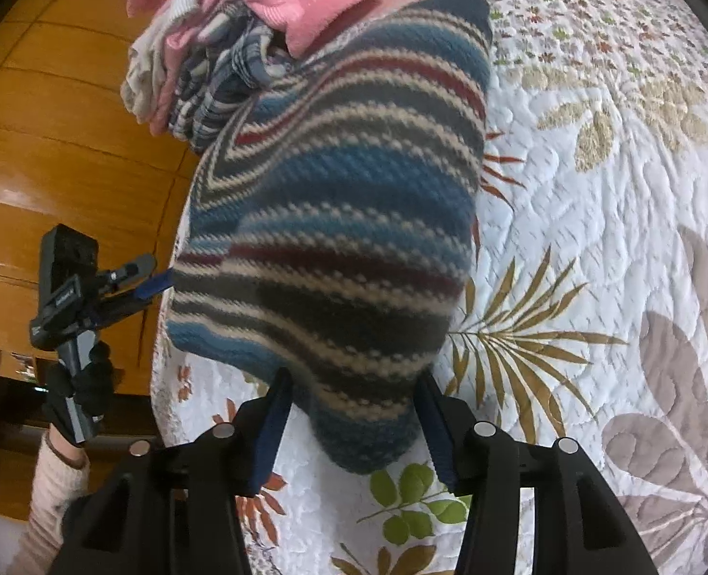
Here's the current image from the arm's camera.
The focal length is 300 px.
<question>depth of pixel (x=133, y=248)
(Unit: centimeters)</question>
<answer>about 118.9 centimeters</answer>
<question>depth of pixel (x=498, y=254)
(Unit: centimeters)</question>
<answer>about 13.5 centimeters</answer>
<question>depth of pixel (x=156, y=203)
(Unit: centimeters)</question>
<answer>about 126.1 centimeters</answer>
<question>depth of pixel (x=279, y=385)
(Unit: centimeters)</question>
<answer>about 10.5 centimeters</answer>
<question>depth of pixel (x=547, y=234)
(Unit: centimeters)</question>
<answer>about 11.8 centimeters</answer>
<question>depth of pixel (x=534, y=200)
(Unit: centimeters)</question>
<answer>about 12.4 centimeters</answer>
